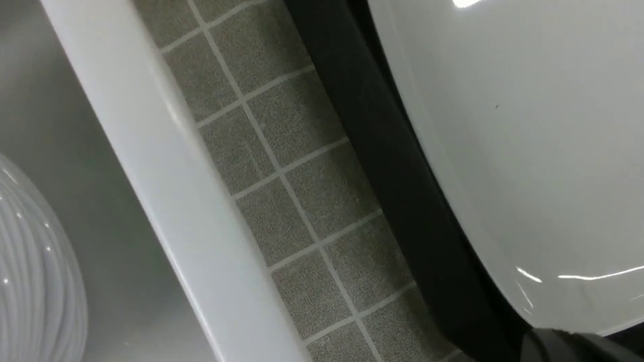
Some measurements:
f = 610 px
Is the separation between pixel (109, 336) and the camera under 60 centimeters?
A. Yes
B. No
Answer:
A
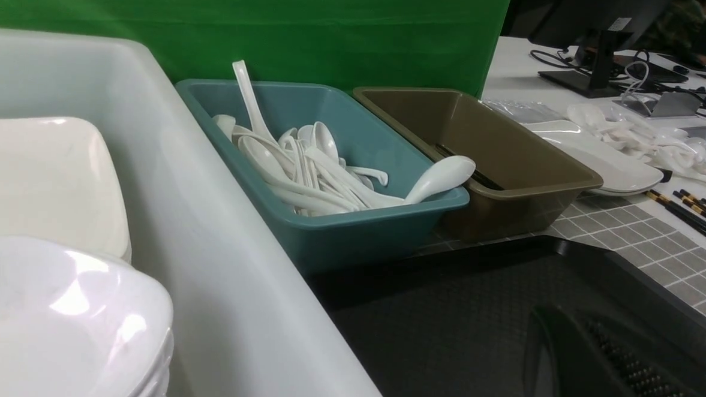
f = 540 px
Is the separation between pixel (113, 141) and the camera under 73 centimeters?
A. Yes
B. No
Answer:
A
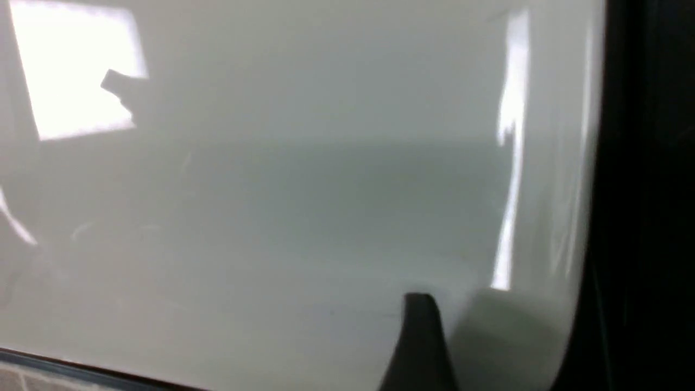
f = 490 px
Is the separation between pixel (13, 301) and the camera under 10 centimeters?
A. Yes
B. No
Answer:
B
